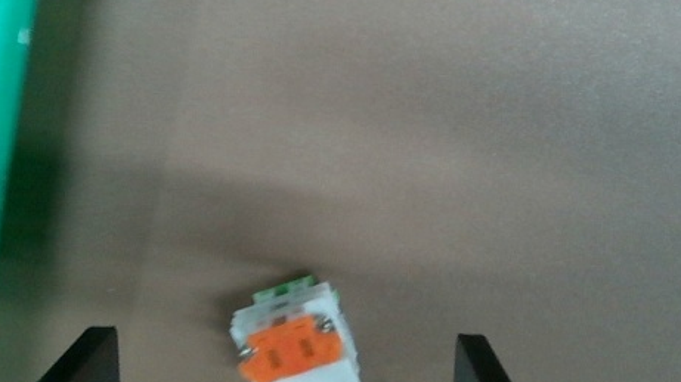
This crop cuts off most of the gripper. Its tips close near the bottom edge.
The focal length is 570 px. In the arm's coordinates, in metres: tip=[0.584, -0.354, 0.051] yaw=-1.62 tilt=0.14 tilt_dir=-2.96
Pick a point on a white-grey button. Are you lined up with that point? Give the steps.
White-grey button: at (296, 359)
Where the gripper would land: (290, 311)
Offset right in the image ≈ 0.001 m
Offset up in the image ≈ -0.014 m
Image right, in the arm's axes = (cos(yaw), sin(yaw)) = (cos(-1.62), sin(-1.62)) = (-0.049, -0.999)
Image up, in the arm's axes = (-sin(yaw), cos(yaw)) = (0.999, -0.049)
Move = offset right × image right + offset up × image up = 0.001 × (-0.049, -0.999) + (-0.014) × (0.999, -0.049) = (-0.014, 0.000) m
Goal = tip + move = (0.584, -0.354) + (-0.014, 0.000) = (0.570, -0.354) m
Length of the move = √((-0.014)² + 0.000²) = 0.014 m
Lined up (within 0.02 m)? 0.014 < 0.02, so yes
